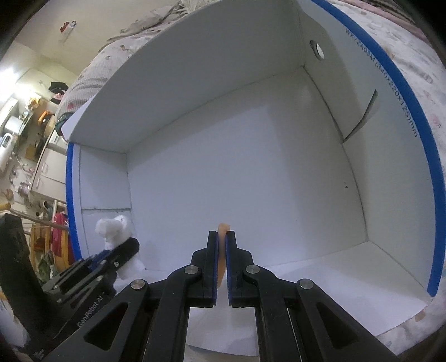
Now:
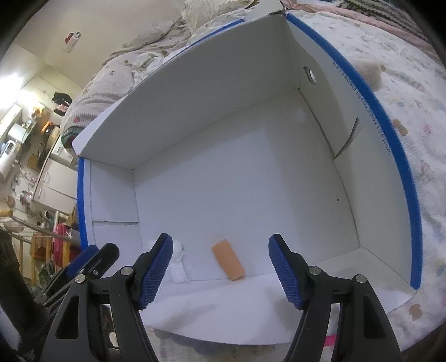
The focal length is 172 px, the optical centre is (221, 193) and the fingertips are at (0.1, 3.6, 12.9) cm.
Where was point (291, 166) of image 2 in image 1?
[296, 149]
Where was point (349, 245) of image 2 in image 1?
[356, 239]
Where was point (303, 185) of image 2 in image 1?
[309, 169]
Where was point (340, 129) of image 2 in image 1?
[352, 108]
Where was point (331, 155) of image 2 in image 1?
[339, 138]
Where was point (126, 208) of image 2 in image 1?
[118, 194]
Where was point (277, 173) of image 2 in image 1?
[280, 156]
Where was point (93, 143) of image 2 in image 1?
[81, 126]
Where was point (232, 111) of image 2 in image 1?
[230, 89]
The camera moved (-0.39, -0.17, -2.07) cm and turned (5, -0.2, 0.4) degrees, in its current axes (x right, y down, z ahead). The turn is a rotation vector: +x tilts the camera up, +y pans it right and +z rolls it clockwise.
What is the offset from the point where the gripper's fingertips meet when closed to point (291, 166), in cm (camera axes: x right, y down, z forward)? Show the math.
Match in image 1: (296, 149)
Lens distortion: small
With the camera's turn undone = (296, 149) rotated by (-5, 0.2, -0.4) degrees = (295, 164)
Parallax in x = 295 - 291 = 4 px, too small to triangulate
Depth ~ 18.5 cm
Right of the camera ~ 8.1 cm
Down from the camera ~ -3.0 cm
From the fingertips = (right, down, depth) - fingertips = (8.1, -3.0, 18.5) - (0.1, 3.6, 12.9) = (8.0, -6.6, 5.6) cm
Would closing now pinch that exact spot? no
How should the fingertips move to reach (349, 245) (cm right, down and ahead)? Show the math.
Match in image 1: (356, 239)
Lens distortion: too large to triangulate
Depth ~ 14.5 cm
Right of the camera ~ 14.2 cm
Down from the camera ~ 5.9 cm
From the fingertips = (right, down, depth) - fingertips = (14.2, 5.9, 14.5) - (0.1, 3.6, 12.9) = (14.1, 2.3, 1.6) cm
Would closing now pinch that exact spot? no
